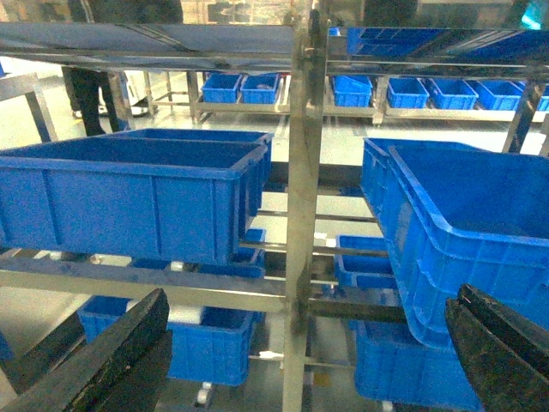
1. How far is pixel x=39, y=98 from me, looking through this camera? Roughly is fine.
44 inches
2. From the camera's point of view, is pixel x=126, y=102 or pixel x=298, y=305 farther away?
Pixel x=126, y=102
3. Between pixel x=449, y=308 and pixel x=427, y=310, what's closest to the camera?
Pixel x=449, y=308
